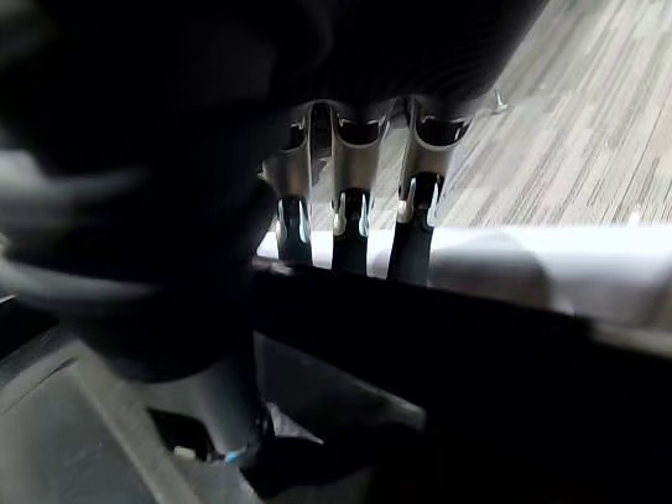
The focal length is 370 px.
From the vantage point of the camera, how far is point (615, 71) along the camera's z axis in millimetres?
972

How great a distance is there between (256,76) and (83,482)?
0.133m

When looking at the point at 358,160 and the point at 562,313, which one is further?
the point at 358,160

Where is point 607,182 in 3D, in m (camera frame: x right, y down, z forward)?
(0.511, -0.129, 0.733)

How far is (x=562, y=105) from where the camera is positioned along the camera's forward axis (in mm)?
981

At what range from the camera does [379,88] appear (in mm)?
69

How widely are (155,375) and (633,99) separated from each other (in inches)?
43.90

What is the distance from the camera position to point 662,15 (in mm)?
1039

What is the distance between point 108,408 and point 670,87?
1.135 meters

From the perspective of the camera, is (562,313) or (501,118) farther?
(501,118)

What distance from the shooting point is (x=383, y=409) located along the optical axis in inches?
3.07

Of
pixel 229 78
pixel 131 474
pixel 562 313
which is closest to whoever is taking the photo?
pixel 229 78

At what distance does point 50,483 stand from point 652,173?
906mm

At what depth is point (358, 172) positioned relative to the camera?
0.133 metres

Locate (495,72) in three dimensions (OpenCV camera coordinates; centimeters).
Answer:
(3.1, -3.5, 7.7)

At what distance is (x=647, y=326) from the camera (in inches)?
4.28

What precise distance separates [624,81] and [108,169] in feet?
3.909

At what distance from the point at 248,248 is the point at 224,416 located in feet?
0.125

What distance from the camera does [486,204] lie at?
33.87 inches

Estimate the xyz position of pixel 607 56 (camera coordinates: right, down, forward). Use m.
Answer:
(0.709, -0.510, 1.037)

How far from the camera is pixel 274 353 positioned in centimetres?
9.0

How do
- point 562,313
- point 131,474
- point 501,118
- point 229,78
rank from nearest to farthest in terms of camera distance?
point 229,78 < point 562,313 < point 131,474 < point 501,118

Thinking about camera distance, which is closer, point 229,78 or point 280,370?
point 229,78
